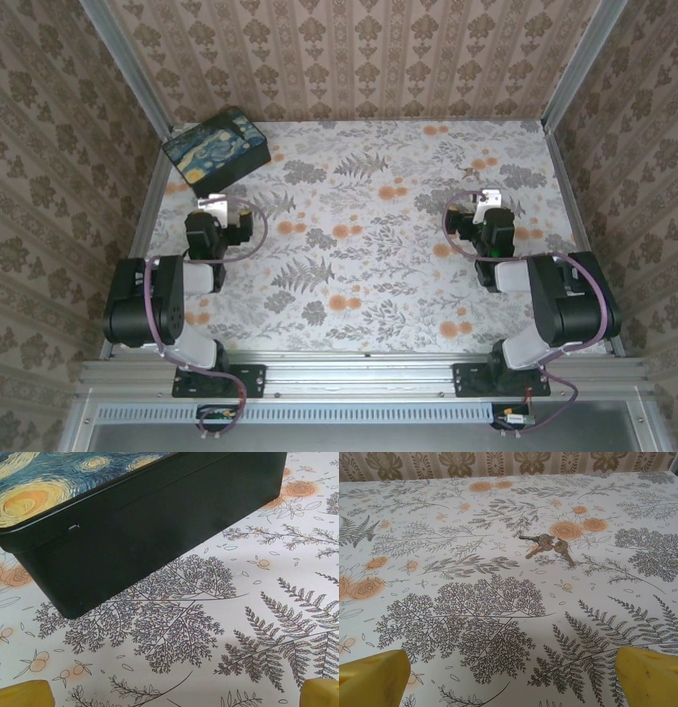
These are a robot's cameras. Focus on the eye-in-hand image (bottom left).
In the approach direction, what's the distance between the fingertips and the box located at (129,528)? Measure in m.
0.115 meters
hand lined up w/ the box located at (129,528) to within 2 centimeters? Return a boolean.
false
